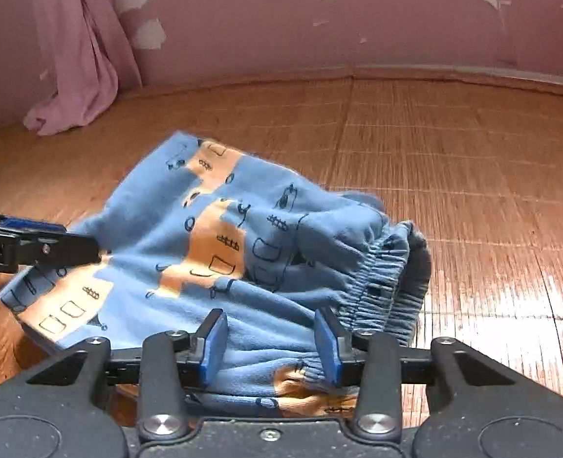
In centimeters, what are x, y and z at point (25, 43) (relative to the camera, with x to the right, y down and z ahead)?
(-63.9, -46.8, 66.5)

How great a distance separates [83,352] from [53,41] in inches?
30.14

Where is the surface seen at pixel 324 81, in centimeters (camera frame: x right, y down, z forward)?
(6.4, -21.5, 50.4)

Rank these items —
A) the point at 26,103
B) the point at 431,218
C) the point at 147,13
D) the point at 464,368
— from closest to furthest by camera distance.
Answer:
the point at 464,368 < the point at 431,218 < the point at 147,13 < the point at 26,103

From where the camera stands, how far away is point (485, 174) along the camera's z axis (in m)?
0.28

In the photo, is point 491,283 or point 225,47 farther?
point 225,47

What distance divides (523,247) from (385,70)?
387 millimetres

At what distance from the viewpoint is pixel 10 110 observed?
807 millimetres

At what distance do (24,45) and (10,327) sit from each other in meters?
0.84

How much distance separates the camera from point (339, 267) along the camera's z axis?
0.496 ft

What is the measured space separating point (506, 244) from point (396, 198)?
0.298 ft

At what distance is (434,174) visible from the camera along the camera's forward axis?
28.6cm

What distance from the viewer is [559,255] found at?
19.6 centimetres

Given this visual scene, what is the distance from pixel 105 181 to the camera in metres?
0.36

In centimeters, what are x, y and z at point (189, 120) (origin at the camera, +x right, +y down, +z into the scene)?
(-12.1, -14.4, 46.0)

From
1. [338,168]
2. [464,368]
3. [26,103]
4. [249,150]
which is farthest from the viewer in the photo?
[26,103]

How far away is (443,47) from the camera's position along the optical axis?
0.51 metres

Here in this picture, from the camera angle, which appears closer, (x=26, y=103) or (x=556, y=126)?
(x=556, y=126)

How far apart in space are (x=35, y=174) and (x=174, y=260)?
0.38 m

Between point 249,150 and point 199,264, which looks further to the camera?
point 249,150

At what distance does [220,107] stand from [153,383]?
18.14 inches

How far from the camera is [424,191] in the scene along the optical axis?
26.9 cm

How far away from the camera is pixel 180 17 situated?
1.903ft
